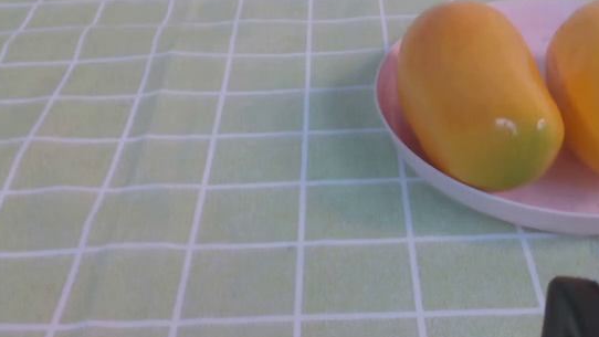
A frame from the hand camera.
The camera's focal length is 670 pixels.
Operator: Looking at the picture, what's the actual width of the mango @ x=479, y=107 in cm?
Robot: 5.9 cm
